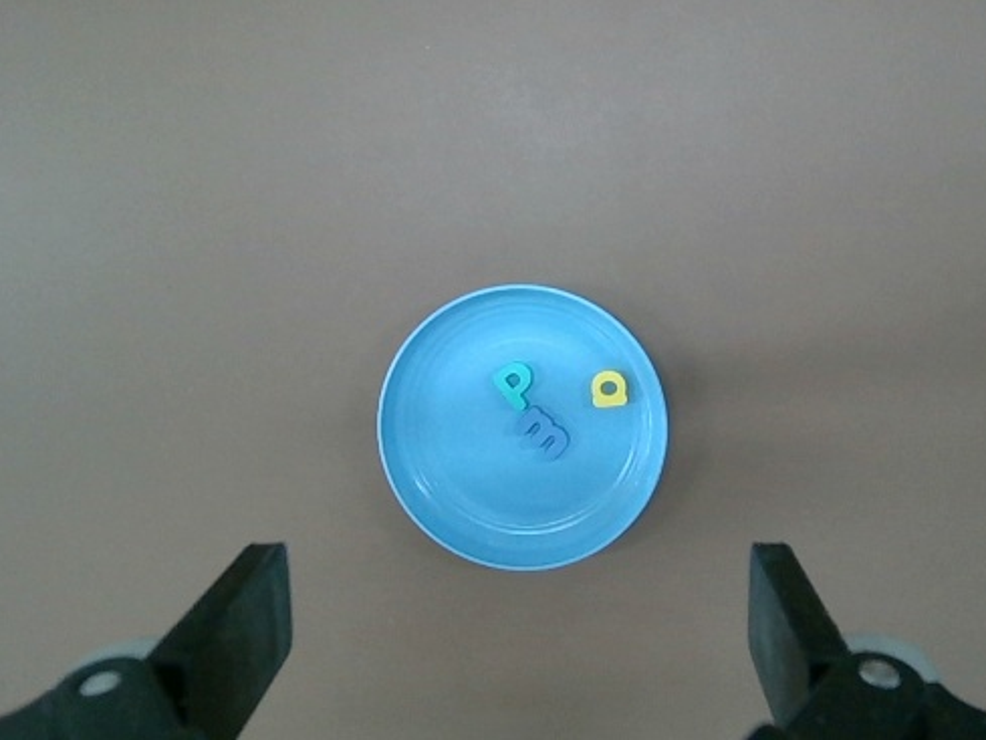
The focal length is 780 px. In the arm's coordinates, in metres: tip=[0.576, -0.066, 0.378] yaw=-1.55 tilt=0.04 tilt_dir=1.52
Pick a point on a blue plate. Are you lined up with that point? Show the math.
Blue plate: pixel (484, 499)
Going straight down, the gripper lands at: (578, 310)
Error right in the picture ≈ -0.069 m
Error up in the picture ≈ -0.135 m
Picture right, in the arm's axes = (cos(yaw), sin(yaw)) = (cos(-1.55), sin(-1.55)) = (0.021, -1.000)
Picture up, in the arm's axes = (-sin(yaw), cos(yaw)) = (1.000, 0.021)
Move = error right × picture right + error up × picture up = -0.069 × (0.021, -1.000) + (-0.135) × (1.000, 0.021) = (-0.136, 0.066) m
Target = tip + move = (0.576, -0.066) + (-0.136, 0.066) = (0.440, 0.000) m
Distance to move = √((-0.136)² + 0.066²) = 0.151 m
Lined up (within 0.02 m)? 0.151 ≥ 0.02, so no
